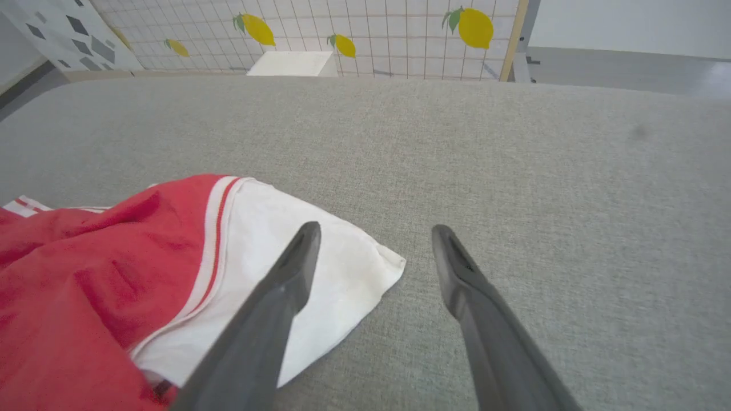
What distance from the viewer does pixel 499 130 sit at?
233 mm

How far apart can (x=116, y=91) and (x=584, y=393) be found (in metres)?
0.552

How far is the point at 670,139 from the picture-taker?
212 millimetres

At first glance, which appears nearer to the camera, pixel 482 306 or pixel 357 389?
pixel 482 306

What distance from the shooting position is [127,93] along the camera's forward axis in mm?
353

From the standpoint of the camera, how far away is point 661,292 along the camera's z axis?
14.5cm

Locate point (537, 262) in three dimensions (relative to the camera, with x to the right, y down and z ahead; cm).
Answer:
(9.8, 3.4, 16.1)

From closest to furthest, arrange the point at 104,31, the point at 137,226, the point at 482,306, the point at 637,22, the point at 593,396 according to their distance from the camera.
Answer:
the point at 482,306
the point at 593,396
the point at 137,226
the point at 637,22
the point at 104,31

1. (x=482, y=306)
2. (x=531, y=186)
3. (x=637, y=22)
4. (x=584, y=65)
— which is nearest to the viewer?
(x=482, y=306)

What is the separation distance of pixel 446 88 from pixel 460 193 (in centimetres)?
14.4

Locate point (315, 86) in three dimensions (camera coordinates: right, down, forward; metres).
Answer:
(-0.055, -0.129, 0.307)

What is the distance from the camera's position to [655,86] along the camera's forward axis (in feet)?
2.668

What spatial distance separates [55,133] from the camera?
31.4cm

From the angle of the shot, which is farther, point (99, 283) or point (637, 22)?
point (637, 22)

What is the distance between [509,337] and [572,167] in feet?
0.620

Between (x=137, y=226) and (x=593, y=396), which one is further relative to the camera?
(x=137, y=226)

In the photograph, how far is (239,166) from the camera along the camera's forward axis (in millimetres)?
234

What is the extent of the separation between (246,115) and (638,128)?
348 millimetres

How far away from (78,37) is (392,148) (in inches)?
57.12

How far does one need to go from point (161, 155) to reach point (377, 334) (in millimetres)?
250

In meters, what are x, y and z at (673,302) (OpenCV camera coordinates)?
(0.163, 0.052, 0.141)

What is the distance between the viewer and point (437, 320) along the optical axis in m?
0.149

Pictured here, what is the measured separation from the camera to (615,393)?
12.2 cm
